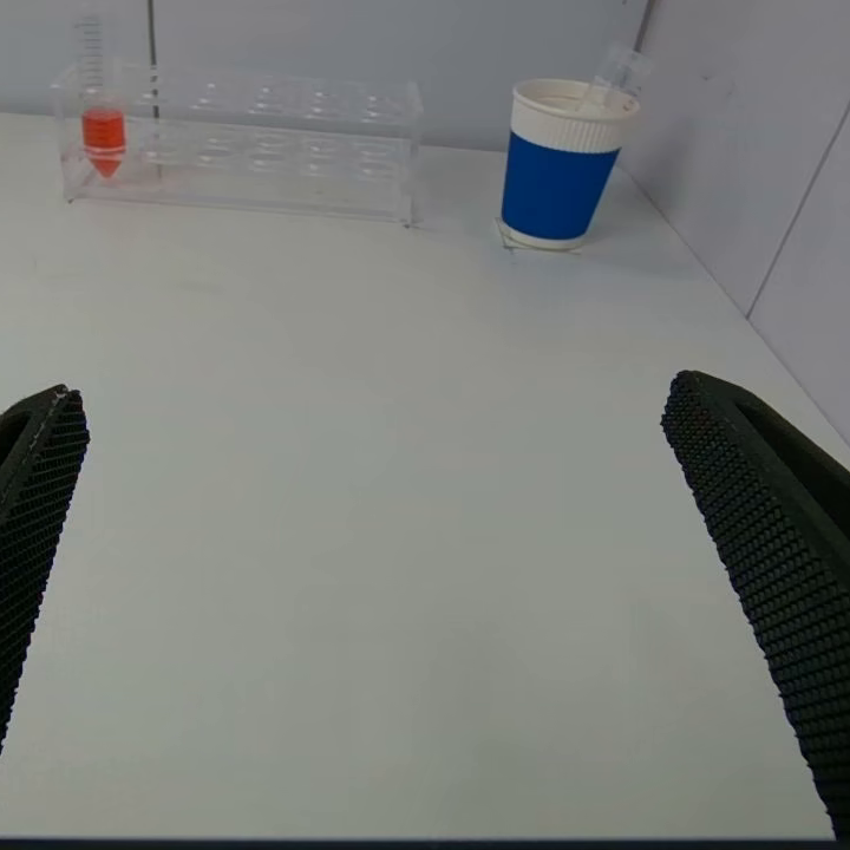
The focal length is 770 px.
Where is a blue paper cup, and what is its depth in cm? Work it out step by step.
Position in the image: (564, 137)
Edges: (560, 249), (578, 80)
Size in pixels = √((578 − 560)² + (249 − 80)²) = 170 px
Actual size ≈ 11.1 cm
Depth = focal length × actual size ÷ size in pixels = 770 × 11.1 ÷ 170 = 50.3 cm
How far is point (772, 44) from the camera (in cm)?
44.8
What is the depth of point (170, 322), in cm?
40.7
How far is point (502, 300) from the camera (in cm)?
45.2
